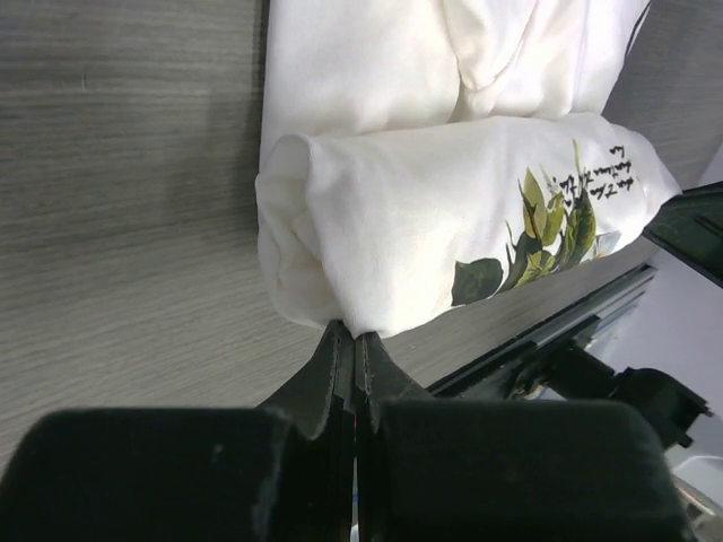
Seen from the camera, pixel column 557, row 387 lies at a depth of 52 centimeters.
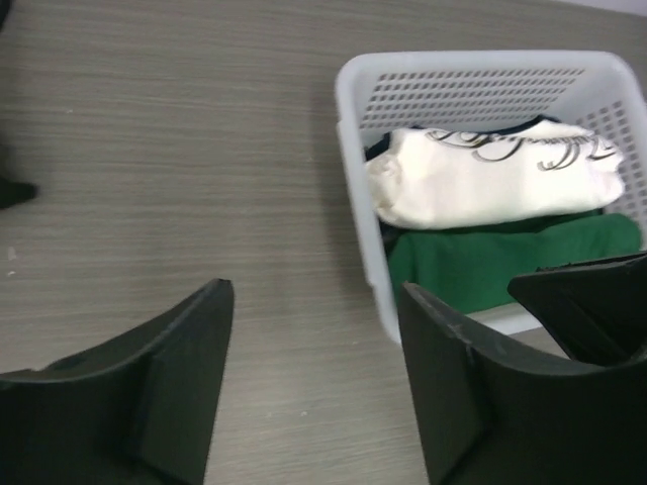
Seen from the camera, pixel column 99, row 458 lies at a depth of 6 centimeters.
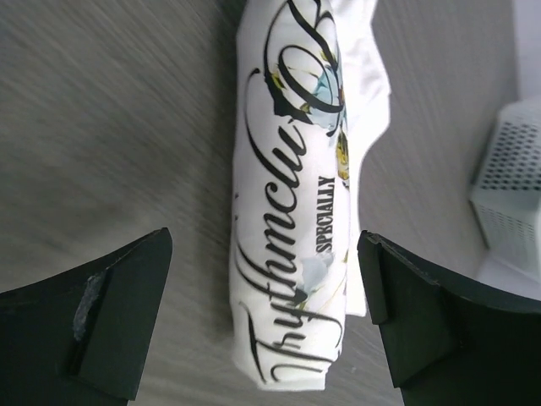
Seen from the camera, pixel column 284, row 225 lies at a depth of 18 centimeters.
